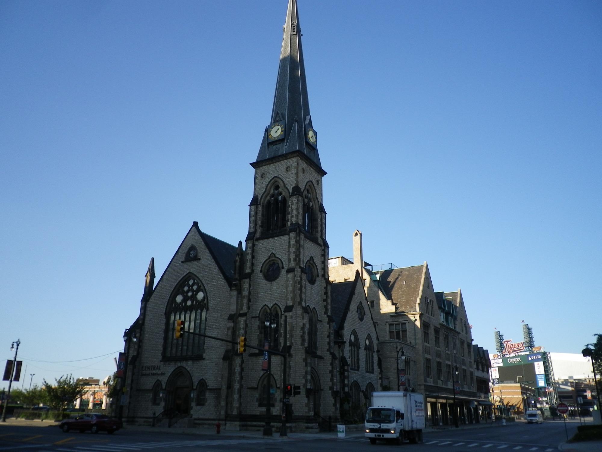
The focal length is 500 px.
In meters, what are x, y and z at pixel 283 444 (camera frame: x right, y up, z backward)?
(-0.93, -11.53, -26.66)

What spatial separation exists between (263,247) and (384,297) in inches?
1010

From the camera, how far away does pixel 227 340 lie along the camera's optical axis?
2942 cm

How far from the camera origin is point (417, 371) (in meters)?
60.4

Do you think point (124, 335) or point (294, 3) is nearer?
point (124, 335)

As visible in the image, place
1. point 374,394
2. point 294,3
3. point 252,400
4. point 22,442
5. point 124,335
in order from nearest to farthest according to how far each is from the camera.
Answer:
point 22,442
point 374,394
point 252,400
point 124,335
point 294,3

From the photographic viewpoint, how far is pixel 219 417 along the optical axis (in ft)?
131

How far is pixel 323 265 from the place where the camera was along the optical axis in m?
47.5

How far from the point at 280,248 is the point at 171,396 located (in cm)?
1613

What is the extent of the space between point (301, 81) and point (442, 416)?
45.8 meters

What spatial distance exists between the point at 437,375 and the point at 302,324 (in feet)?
107

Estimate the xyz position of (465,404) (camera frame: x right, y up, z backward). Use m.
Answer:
(24.88, -26.92, -76.00)

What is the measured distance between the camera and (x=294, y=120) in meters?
50.5

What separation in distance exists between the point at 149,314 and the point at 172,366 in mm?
6374

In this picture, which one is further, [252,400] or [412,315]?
[412,315]

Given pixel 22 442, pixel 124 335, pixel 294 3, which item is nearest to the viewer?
pixel 22 442

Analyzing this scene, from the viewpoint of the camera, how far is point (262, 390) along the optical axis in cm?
4009

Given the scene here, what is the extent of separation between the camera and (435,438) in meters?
35.8

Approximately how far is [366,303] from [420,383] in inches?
538

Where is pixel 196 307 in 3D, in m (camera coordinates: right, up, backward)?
(-9.55, -7.46, -46.12)

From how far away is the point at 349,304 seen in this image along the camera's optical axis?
164 ft

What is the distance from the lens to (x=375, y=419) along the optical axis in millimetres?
29344

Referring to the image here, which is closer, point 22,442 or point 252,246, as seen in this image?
point 22,442
